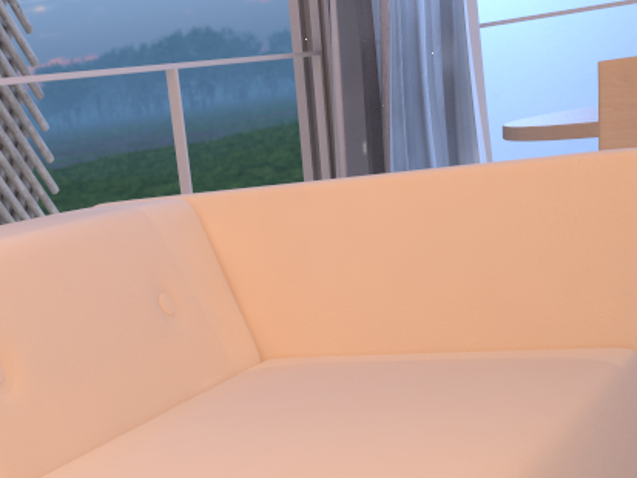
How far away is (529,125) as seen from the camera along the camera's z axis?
1812 mm

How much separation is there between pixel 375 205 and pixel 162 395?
0.25 meters

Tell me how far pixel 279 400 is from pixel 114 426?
0.41 ft

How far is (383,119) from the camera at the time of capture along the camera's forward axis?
2.60 m

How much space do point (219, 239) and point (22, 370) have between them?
0.33 metres

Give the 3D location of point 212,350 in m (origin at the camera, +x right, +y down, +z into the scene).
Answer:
(-0.09, 0.09, 1.11)

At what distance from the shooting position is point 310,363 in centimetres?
110

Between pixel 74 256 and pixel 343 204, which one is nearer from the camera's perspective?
pixel 74 256

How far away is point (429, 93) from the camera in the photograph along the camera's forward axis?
2.59 metres

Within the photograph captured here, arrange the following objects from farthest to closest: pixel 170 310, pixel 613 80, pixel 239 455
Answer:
pixel 613 80, pixel 170 310, pixel 239 455

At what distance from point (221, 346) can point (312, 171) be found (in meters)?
1.57

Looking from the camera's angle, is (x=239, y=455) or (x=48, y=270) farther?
(x=48, y=270)

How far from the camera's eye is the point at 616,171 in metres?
1.05

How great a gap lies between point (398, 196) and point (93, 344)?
11.6 inches

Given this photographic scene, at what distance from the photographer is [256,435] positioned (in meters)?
0.85

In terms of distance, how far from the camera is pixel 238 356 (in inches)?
44.9

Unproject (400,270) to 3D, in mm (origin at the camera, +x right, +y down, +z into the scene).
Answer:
(68, 30, 1122)

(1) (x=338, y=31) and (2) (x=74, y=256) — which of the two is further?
(1) (x=338, y=31)

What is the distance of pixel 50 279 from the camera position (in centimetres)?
95

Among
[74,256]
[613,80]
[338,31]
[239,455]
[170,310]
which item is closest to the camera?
[239,455]

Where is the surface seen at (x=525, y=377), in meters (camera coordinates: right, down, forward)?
(0.15, 0.10, 0.95)

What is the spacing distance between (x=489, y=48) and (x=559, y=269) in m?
7.98

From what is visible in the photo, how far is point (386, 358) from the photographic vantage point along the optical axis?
3.58ft
